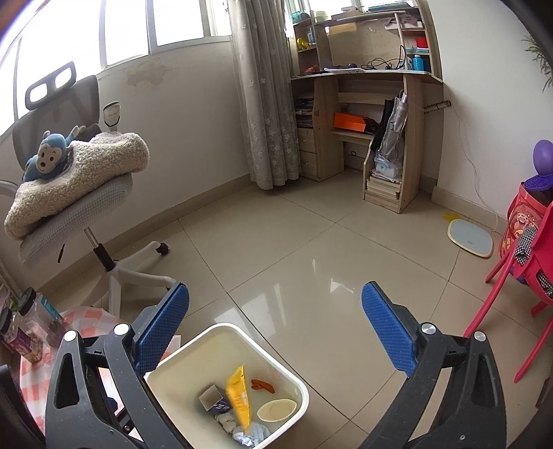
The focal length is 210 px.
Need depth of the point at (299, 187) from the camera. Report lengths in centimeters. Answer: 137.0
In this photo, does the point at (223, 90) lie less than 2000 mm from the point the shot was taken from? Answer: yes
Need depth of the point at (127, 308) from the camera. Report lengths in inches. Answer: 27.4
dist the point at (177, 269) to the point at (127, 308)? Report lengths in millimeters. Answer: 304
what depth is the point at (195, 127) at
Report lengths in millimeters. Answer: 1133
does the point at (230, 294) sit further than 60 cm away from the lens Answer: yes
